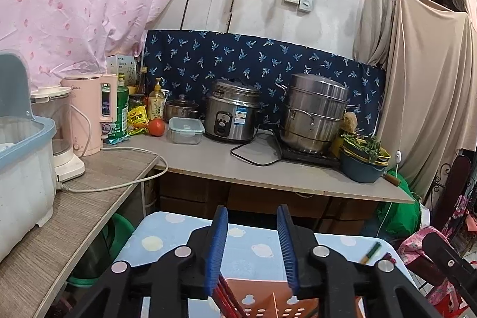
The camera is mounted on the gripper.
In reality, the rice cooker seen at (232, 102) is 23.6 cm wide.
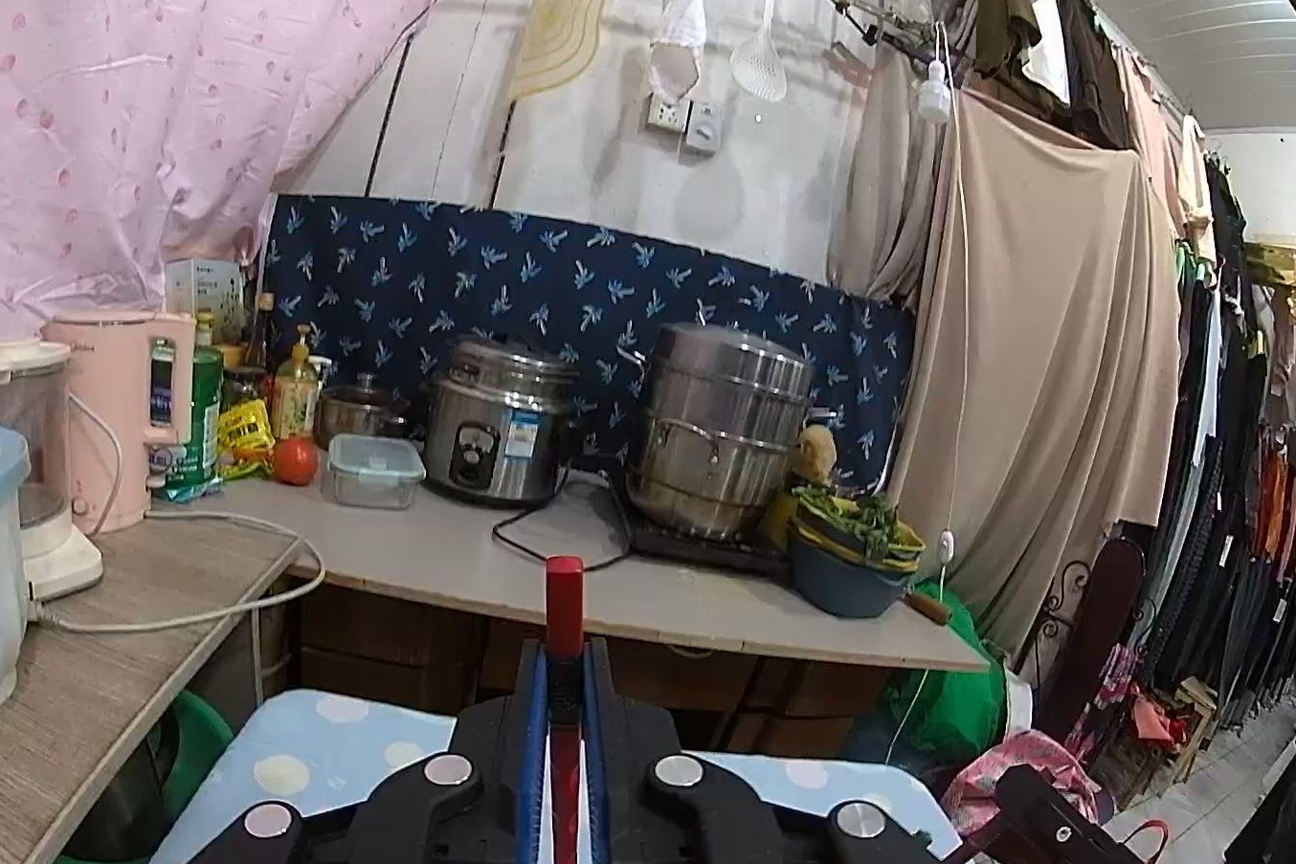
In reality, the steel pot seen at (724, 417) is 25.7 cm wide.
